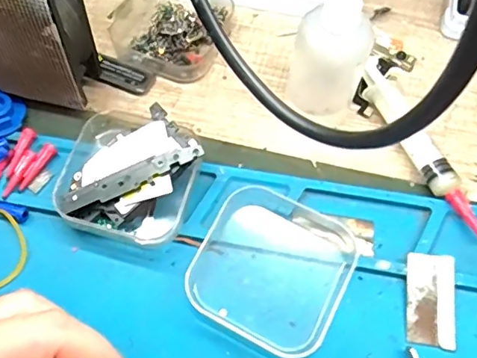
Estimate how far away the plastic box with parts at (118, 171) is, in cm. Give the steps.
Endpoints: (155, 102), (110, 238)
Physical span: about 7.0 cm
Apparent span = sqrt((155 - 110)^2 + (238 - 102)^2) = 143 px
Focal length: about 510 px
Depth = focal length * physical span / apparent span = 510 * 7.0 / 143 = 25.0 cm
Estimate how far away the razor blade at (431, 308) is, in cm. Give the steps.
Endpoints: (430, 254), (430, 346)
Physical span: about 4.0 cm
Apparent span = 346 - 254 = 92 px
Depth = focal length * physical span / apparent span = 510 * 4.0 / 92 = 22.2 cm
